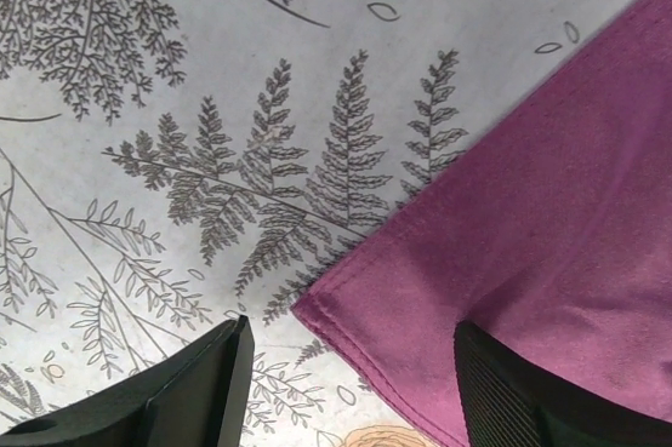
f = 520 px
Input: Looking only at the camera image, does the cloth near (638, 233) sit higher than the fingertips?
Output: Yes.
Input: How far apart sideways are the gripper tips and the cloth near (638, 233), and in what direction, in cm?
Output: Right 7.3 cm.
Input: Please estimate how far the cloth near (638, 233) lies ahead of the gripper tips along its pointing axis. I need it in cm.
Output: 0.8 cm.
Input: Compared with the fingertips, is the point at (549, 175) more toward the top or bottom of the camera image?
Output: Top.
